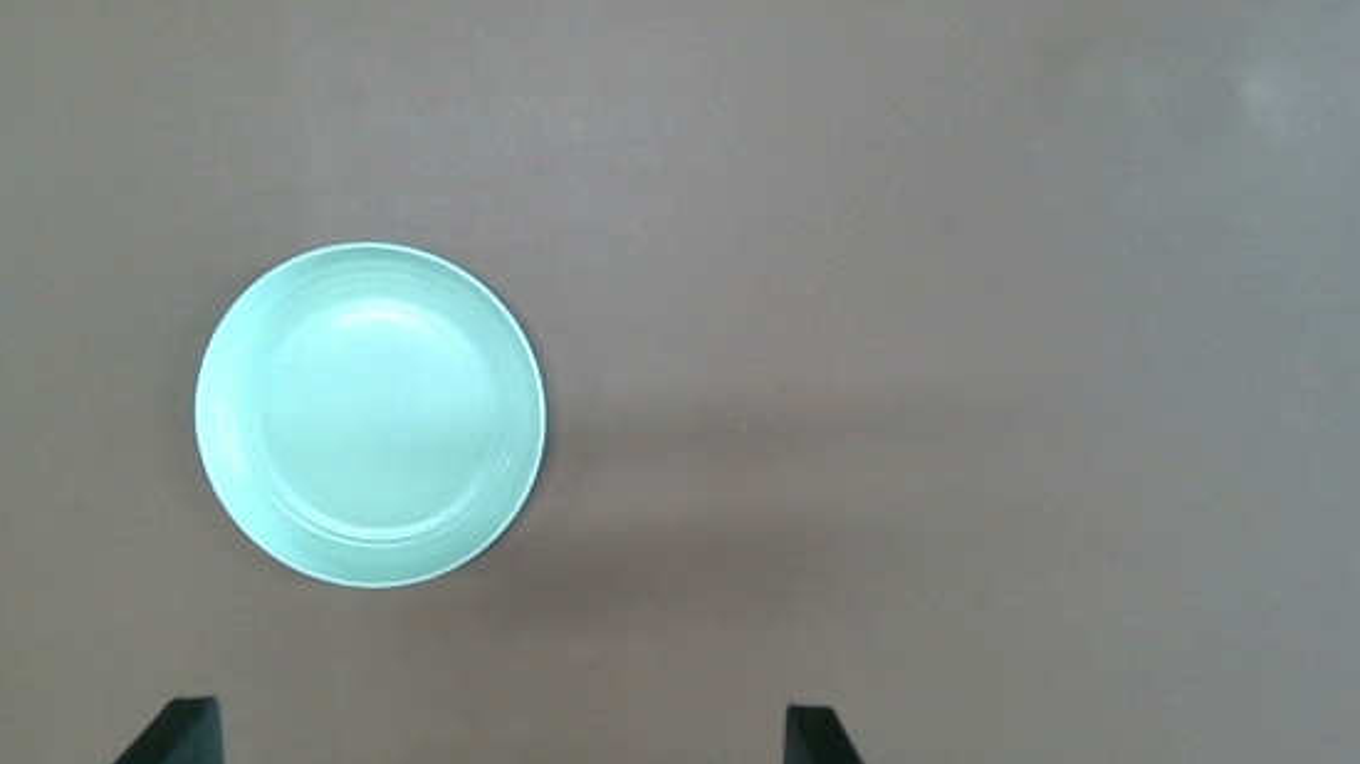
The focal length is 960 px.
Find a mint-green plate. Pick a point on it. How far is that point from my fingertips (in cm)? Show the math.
Where the fingertips would meet: at (512, 725), depth ≈ 16.4 cm
Mint-green plate: at (367, 386), depth ≈ 56.0 cm
Forward = object depth − fingertip depth = 56.0 − 16.4 = 39.6 cm
Right of the fingertips ≈ -11.1 cm
Down from the fingertips ≈ -5.4 cm
Straight-line distance = √(forward² + right² + down²) = √(39.6² + (-11.1)² + (-5.4)²) = 41.5 cm
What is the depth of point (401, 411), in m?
0.562
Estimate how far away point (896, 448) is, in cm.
56.6
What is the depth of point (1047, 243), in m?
0.553
